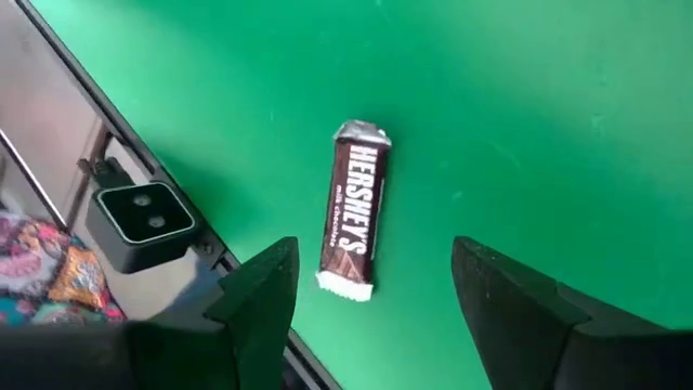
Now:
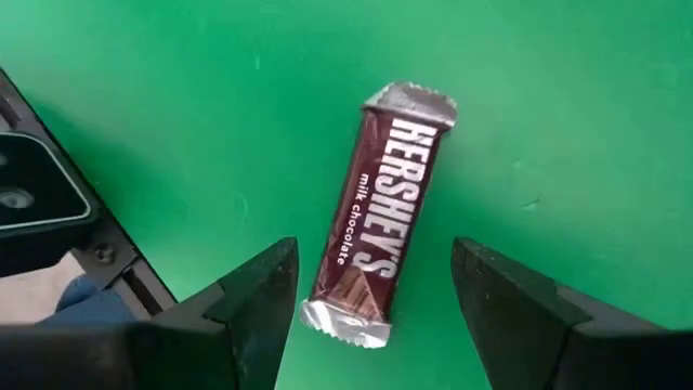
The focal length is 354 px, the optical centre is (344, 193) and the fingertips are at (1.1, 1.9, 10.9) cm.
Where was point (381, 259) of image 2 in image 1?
[356, 241]
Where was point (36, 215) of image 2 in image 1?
[166, 229]
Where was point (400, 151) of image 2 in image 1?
[357, 167]
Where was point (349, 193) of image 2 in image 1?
[332, 199]
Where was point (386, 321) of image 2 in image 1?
[367, 282]
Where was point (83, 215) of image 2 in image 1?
[190, 226]
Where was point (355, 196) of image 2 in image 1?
[335, 201]
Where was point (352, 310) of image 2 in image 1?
[344, 276]
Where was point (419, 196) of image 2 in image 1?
[374, 197]
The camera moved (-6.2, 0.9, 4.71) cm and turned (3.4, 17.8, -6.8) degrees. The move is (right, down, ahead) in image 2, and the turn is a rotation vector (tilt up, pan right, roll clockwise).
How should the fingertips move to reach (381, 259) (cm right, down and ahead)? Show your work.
Same point in image 1: (356, 241)
Lens distortion: small
Corrected for the turn = (356, 241) rotated by (-3.4, -17.8, 6.8) degrees = (236, 260)
Shift in x = 236 - 381 = -145 px
Pixels from centre = 236 - 344 = -108 px
Depth = (focal length * move right - pixels from centre * move ahead) / shift = (354 * (-6.2) - (-108) * 4.71) / (-145) = (-2194.8 - (-508.68)) / (-145) = -1686.12 / (-145) = 11.6 cm
Right of the camera = (x - centre x) * depth / focal length = (381 - 344) * 11.6 / 354 = 1.2 cm
Down from the camera = (y - centre y) * depth / focal length = (259 - 193) * 11.6 / 354 = 2.2 cm
From the fingertips = (right, down, depth) - fingertips = (1.2, 2.2, 11.6) - (1.1, 1.9, 10.9) = (0.1, 0.3, 0.7) cm
Would the fingertips close on that exact spot? maybe
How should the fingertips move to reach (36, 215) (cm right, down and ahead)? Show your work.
Same point in image 1: (166, 229)
Lens distortion: small
Corrected for the turn = (166, 229) rotated by (-3.4, -17.8, 6.8) degrees = (-11, 228)
Shift in x = -11 - 36 = -47 px
Pixels from centre = -11 - 344 = -355 px
Depth = (focal length * move right - pixels from centre * move ahead) / shift = (354 * (-6.2) - (-355) * 4.71) / (-47) = (-2194.8 - (-1672.05)) / (-47) = -522.75 / (-47) = 11.1 cm
Right of the camera = (x - centre x) * depth / focal length = (36 - 344) * 11.1 / 354 = -9.7 cm
Down from the camera = (y - centre y) * depth / focal length = (215 - 193) * 11.1 / 354 = 0.7 cm
From the fingertips = (right, down, depth) - fingertips = (-9.7, 0.7, 11.1) - (1.1, 1.9, 10.9) = (-10.8, -1.2, 0.2) cm
Would the fingertips close on that exact spot? no
